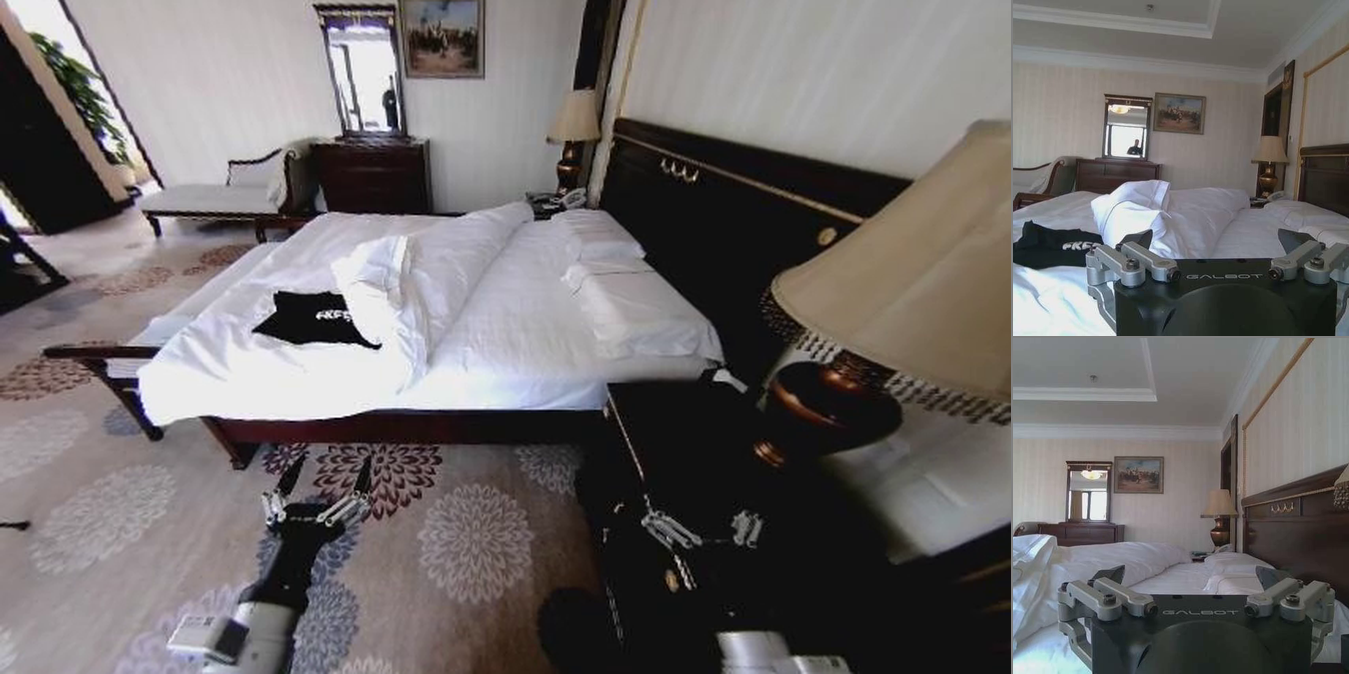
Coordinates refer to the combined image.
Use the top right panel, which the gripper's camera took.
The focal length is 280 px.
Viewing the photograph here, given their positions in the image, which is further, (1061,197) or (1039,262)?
(1061,197)

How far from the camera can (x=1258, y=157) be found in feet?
9.762

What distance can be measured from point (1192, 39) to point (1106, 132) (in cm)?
180.4

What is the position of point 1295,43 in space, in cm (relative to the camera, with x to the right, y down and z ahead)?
(129.6, -141.6, 304.8)

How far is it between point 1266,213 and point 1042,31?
3.426 m

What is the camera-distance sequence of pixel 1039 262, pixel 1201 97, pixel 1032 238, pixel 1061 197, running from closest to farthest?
pixel 1039 262
pixel 1032 238
pixel 1061 197
pixel 1201 97

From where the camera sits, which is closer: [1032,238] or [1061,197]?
[1032,238]

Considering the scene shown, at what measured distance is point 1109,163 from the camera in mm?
3803

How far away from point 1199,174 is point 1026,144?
2575 millimetres

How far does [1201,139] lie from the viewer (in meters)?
4.227

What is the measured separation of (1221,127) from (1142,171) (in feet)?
4.597

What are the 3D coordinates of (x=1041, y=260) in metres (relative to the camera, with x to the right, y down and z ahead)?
(-0.446, 0.297, 0.917)

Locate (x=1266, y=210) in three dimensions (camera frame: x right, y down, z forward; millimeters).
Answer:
(739, 367, 2348)

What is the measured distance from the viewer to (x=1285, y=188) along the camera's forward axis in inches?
121.13

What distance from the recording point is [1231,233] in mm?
1581

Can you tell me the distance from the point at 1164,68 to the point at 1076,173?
197.0cm

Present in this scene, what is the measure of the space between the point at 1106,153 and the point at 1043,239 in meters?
3.219

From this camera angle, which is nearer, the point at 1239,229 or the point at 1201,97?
the point at 1239,229

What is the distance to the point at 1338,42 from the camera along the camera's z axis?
2160 millimetres

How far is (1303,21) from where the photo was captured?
2717mm

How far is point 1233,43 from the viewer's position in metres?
3.364

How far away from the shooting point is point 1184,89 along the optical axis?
13.785ft

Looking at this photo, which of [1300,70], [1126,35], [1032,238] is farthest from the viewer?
[1126,35]
